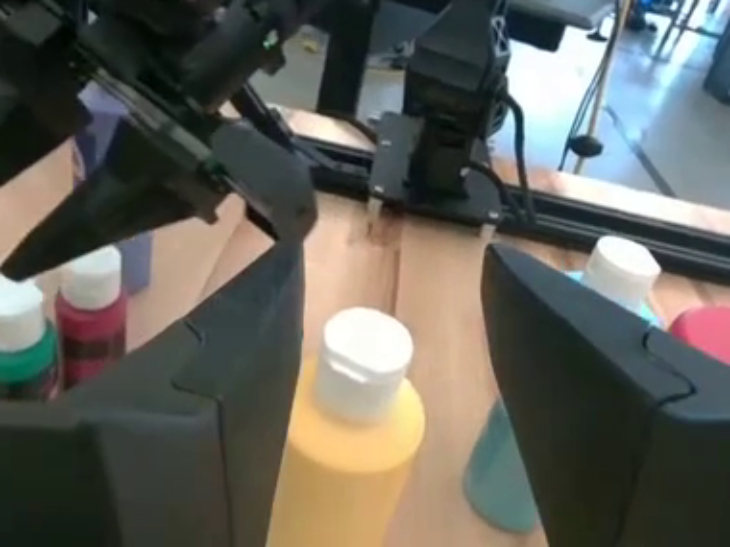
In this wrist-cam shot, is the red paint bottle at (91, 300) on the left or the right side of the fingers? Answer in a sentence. Horizontally, the red paint bottle at (91, 300) is offset from the gripper to the left.
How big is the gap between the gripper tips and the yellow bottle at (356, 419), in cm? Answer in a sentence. From the fingertips, the distance to the yellow bottle at (356, 419) comes to 9.0 centimetres.
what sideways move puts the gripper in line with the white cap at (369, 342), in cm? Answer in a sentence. To be in line with the white cap at (369, 342), the fingertips should slide 0.3 centimetres left.
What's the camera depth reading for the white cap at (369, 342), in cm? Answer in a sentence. The depth of the white cap at (369, 342) is 18.4 centimetres.
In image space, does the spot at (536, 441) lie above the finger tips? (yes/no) No.
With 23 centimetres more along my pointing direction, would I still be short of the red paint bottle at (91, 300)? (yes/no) No.
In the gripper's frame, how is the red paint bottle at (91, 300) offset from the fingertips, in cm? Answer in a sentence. Measured from the fingertips in gripper coordinates, the red paint bottle at (91, 300) lies 12.9 centimetres left, 8.8 centimetres down and 15.9 centimetres forward.
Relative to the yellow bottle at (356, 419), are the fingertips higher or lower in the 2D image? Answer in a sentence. The fingertips are higher in the 2D image.
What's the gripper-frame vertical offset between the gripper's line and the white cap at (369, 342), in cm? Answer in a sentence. Viewed through the wrist-mounted camera, the white cap at (369, 342) is displaced vertically from the gripper's boresight by 4.7 centimetres down.
